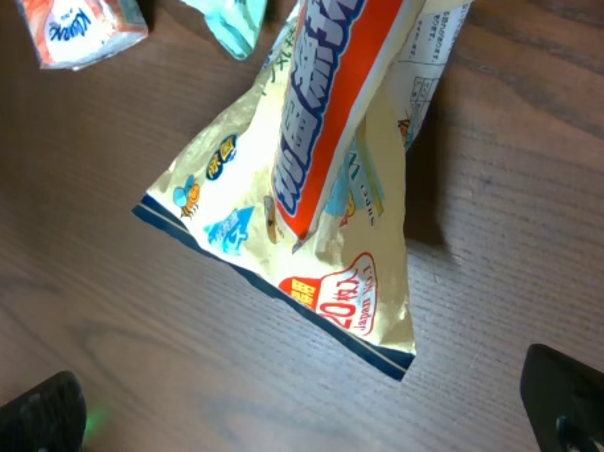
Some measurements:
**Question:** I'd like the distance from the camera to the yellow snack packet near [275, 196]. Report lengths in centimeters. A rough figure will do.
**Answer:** ~13 centimeters

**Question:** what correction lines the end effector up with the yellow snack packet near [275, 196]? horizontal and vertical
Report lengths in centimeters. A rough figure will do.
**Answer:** left 0 centimeters and up 3 centimeters

